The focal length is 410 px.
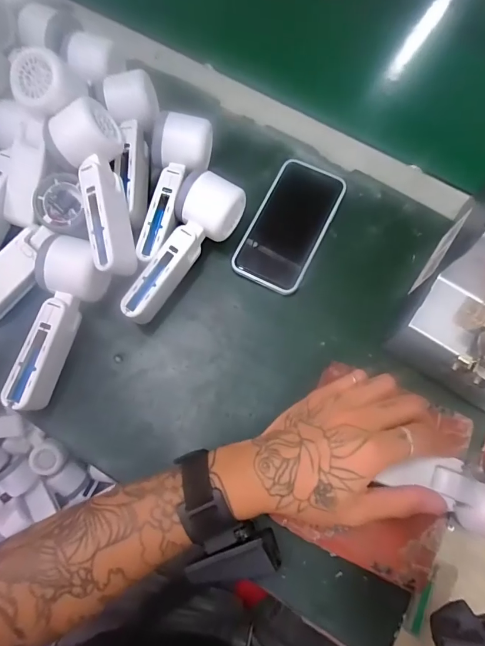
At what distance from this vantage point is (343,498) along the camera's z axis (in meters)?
0.283

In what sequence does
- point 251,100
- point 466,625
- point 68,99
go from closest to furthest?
point 466,625 → point 68,99 → point 251,100

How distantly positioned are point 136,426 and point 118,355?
0.072 m

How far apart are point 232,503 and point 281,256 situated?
9.43 inches

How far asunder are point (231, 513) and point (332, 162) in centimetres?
36.9

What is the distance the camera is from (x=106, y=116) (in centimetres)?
39.2

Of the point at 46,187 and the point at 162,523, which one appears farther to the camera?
the point at 46,187

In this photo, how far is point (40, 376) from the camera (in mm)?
362

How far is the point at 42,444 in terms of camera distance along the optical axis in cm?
69.1

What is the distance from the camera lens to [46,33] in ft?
1.474

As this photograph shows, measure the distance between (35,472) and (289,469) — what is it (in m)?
0.573

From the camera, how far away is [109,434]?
0.389 m

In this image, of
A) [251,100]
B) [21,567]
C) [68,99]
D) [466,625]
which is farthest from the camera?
[251,100]

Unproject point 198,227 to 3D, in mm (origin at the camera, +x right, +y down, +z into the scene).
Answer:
(-43, -92, 396)

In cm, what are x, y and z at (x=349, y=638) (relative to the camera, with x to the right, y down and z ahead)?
(8.8, 26.0, 33.5)

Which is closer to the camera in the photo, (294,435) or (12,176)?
(294,435)

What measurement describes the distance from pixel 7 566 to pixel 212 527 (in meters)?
0.144

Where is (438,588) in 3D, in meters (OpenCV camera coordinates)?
(0.164, 0.222, 0.341)

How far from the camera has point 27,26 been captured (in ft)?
1.443

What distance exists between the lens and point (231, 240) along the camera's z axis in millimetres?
424

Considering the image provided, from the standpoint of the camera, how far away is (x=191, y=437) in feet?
1.254

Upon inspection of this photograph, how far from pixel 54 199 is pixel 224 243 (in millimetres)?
168

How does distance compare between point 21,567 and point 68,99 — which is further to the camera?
point 68,99
